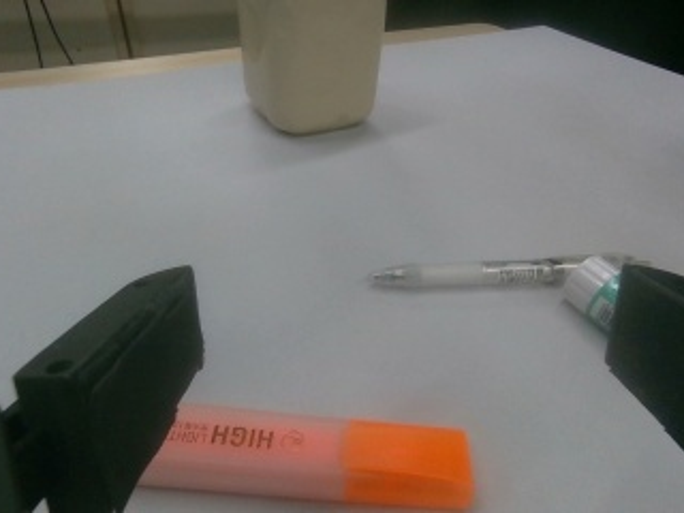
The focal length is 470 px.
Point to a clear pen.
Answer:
[473, 276]

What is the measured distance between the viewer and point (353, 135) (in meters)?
0.337

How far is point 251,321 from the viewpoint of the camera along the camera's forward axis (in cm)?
20.1

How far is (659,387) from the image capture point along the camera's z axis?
3.03 inches

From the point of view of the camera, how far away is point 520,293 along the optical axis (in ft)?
0.735

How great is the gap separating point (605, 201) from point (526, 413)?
184mm

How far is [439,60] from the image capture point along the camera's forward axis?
1.556ft

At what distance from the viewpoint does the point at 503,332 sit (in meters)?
0.205

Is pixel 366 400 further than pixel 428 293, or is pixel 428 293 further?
pixel 428 293

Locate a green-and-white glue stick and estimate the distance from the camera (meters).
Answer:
(591,291), 0.202 meters

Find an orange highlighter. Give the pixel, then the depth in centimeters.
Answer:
[323,462], 14.2 centimeters

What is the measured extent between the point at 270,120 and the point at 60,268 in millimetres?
169

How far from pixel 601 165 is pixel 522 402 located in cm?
23.1

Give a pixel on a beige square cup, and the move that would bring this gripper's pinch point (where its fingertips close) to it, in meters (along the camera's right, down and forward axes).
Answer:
(311, 60), offset (-0.033, -0.132, 0.182)

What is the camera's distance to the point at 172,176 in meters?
0.281

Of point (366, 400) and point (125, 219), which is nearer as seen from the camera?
point (366, 400)

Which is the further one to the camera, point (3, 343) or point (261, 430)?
point (3, 343)

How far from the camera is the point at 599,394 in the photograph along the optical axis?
18.3 cm

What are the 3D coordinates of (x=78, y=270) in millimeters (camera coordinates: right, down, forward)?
(-121, 6, 217)

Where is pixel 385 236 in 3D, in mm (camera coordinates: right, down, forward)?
(24, -11, 251)

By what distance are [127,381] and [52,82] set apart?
44.8 centimetres
